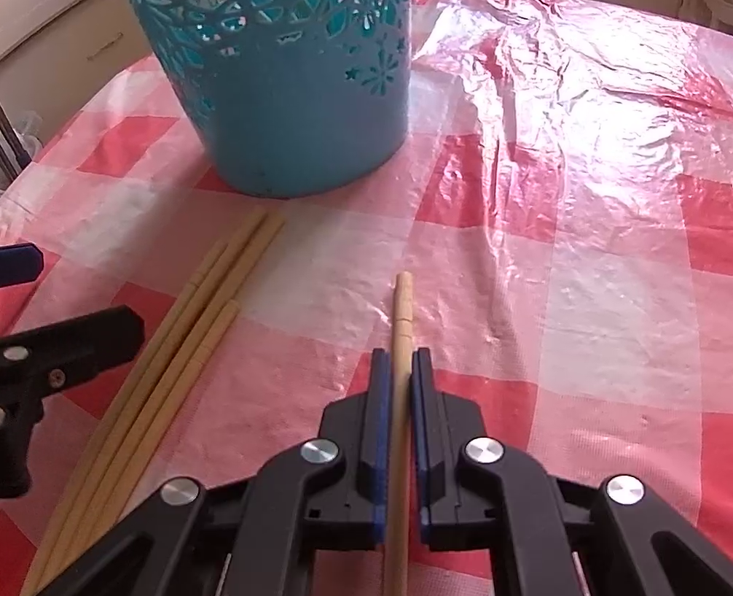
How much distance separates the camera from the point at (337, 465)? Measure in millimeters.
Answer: ~80 mm
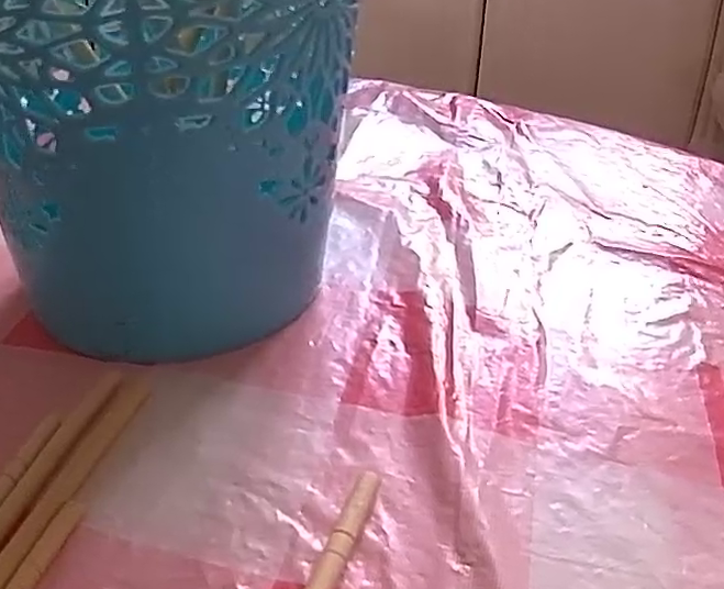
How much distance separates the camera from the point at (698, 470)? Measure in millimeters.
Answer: ~165 mm
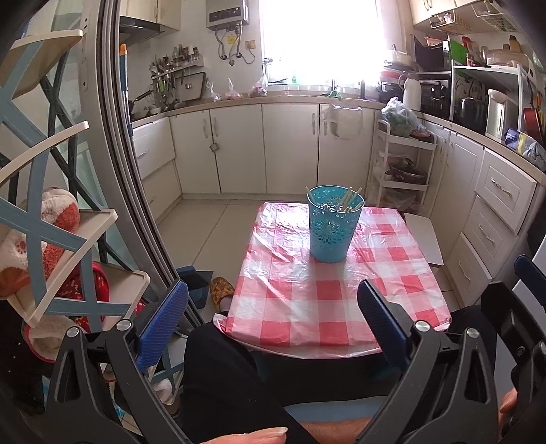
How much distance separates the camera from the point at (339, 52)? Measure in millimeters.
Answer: ~1309 mm
